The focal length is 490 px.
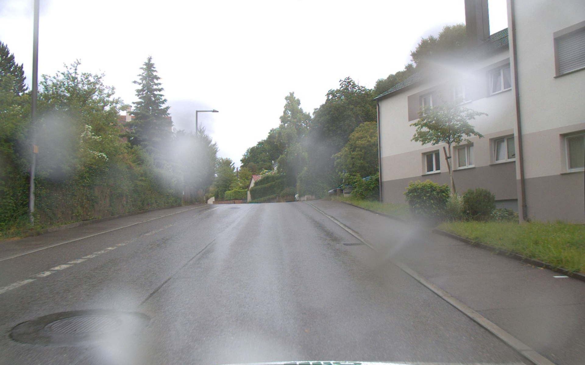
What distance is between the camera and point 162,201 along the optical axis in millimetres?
28791

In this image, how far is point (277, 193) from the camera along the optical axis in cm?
7671

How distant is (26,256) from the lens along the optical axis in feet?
34.3

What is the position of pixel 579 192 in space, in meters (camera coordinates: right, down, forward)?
(7.92, 0.35, 13.83)

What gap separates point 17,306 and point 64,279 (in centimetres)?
177

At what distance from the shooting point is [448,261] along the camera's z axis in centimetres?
913

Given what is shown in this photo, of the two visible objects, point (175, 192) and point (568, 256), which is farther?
point (175, 192)

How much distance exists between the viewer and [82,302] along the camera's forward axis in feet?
20.9

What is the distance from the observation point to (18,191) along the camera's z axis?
1390cm

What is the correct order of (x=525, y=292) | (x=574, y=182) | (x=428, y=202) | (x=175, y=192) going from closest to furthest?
(x=525, y=292), (x=574, y=182), (x=428, y=202), (x=175, y=192)

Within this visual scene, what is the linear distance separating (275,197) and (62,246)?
63.4m

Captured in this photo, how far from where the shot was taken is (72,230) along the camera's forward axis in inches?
611

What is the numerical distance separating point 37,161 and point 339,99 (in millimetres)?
30210

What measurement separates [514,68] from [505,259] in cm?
903

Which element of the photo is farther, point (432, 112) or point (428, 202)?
point (432, 112)

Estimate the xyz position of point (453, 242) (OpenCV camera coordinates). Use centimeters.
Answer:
(358, 137, 1125)

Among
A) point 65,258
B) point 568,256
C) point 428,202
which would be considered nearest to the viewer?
point 568,256

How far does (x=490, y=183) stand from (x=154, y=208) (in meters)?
17.5

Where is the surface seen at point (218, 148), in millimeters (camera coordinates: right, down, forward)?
(-6938, -2613, 43507)

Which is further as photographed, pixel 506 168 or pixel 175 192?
pixel 175 192

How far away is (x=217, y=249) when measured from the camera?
11.5 meters

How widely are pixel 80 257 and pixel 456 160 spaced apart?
17252 mm

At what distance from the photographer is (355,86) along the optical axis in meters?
42.5
